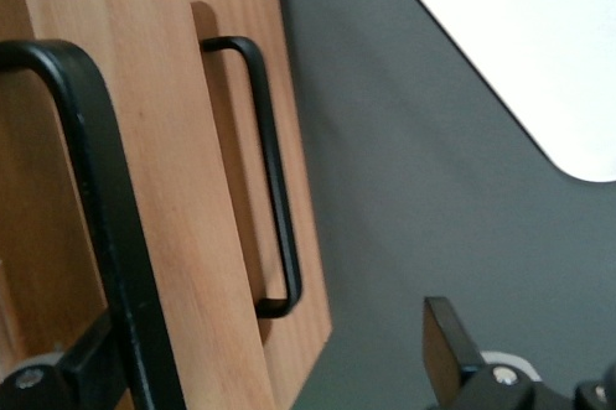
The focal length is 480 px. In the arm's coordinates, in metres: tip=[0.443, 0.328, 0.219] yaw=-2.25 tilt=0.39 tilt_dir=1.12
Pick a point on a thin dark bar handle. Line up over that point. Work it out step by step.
Thin dark bar handle: at (270, 307)
Where the gripper would land: (410, 148)
Offset right in the image ~ -0.059 m
Offset up in the image ~ -0.076 m
Image right, in the arm's axes = (cos(yaw), sin(yaw)) = (cos(-2.25), sin(-2.25)) = (-0.628, -0.778)
Image up, in the arm's axes = (-sin(yaw), cos(yaw)) = (0.778, -0.628)
Move = offset right * image right + offset up * image up = -0.059 * (-0.628, -0.778) + (-0.076) * (0.778, -0.628) = (-0.022, 0.094) m
New position = tip + move = (0.443, 0.328) + (-0.022, 0.094) = (0.421, 0.422) m
Distance to move = sqrt((-0.022)**2 + 0.094**2) = 0.097 m
Lined up already (within 0.02 m)? 0.097 >= 0.02, so no
